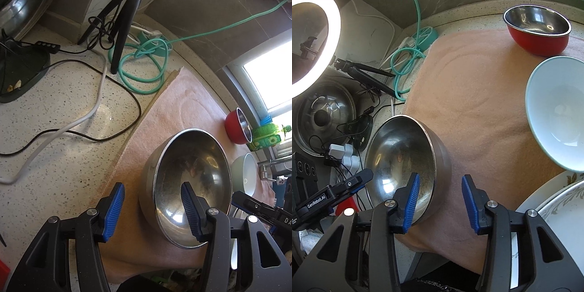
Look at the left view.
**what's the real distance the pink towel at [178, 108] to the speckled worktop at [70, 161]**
Just about 21.3 cm.

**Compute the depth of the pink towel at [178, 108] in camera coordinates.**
25.9 cm or so.

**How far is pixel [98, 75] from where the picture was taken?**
Depth: 22.6 cm.

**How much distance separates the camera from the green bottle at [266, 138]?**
Looks like 41.3 cm.

